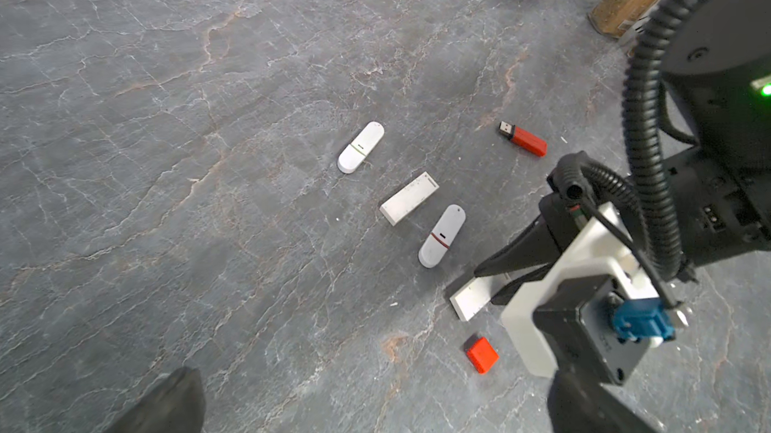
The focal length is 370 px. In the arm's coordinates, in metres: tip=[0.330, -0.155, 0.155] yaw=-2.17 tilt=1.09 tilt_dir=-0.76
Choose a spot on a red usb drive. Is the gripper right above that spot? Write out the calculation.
Red usb drive: pixel (524, 139)
Going straight down, the gripper lands at: (301, 416)
Gap right in the image: about 0.201 m
Gap up in the image: about 0.228 m
Image right, in the arm's axes = (cos(yaw), sin(yaw)) = (cos(-2.17), sin(-2.17)) = (-0.564, -0.826)
Image up, in the arm's axes = (-sin(yaw), cos(yaw)) = (0.826, -0.564)
Move = gap right * image right + gap up * image up = 0.201 * (-0.564, -0.826) + 0.228 * (0.826, -0.564) = (0.075, -0.295) m
Target = tip + move = (0.330, -0.155) + (0.075, -0.295) = (0.405, -0.450) m
Length of the move = sqrt(0.075^2 + (-0.295)^2) = 0.304 m
Lined up (within 0.02 m)? 0.304 >= 0.02, so no
